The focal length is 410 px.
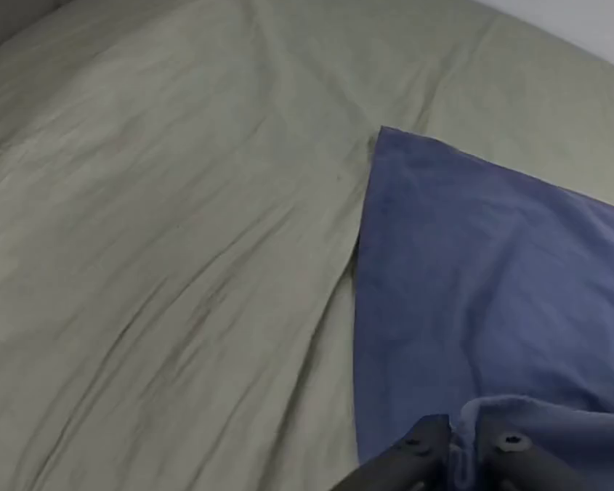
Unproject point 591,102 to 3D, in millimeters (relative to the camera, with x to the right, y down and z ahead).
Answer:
(455, -250, 545)

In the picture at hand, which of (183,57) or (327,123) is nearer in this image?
(327,123)

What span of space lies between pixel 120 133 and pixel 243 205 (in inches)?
5.63

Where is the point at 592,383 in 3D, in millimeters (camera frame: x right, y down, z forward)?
(190, 100, 225)

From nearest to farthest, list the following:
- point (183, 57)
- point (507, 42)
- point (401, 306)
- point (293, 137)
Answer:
point (401, 306), point (293, 137), point (183, 57), point (507, 42)

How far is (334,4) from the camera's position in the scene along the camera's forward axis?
0.592 meters

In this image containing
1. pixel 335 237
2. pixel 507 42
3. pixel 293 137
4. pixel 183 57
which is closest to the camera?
pixel 335 237

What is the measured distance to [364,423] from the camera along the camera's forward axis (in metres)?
0.212

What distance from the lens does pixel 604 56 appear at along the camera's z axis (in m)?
0.764

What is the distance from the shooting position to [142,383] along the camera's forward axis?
218 millimetres

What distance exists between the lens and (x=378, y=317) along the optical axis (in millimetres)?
255

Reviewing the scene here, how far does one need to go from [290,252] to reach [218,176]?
90 millimetres

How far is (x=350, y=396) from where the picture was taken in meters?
0.223

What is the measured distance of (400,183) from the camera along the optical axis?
333 millimetres

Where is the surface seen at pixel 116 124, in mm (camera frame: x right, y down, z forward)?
(-178, -103, 349)

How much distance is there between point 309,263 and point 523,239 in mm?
178

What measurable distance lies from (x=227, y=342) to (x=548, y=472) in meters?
0.198

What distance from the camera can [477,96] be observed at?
1.524 ft

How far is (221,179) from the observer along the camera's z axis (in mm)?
319

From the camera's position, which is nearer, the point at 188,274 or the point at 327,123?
the point at 188,274

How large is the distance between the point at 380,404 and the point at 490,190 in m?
0.222

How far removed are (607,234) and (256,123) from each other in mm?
347

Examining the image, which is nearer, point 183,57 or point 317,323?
point 317,323
